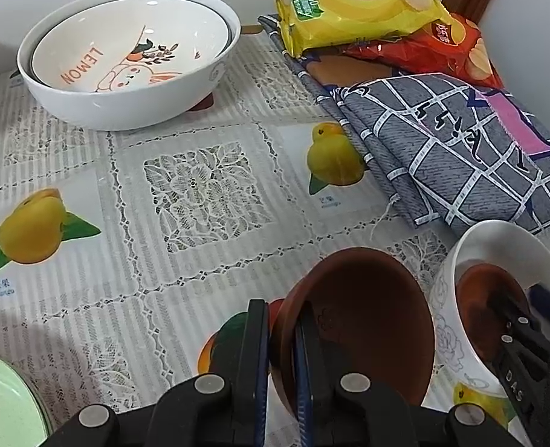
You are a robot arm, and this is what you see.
- 3D dist pixel <346, 386> to the brown clay bowl located at <368, 322>: 6.2cm.
- white bowl pixel: <501, 244>
- measured depth of pixel <26, 283>: 20.4cm.
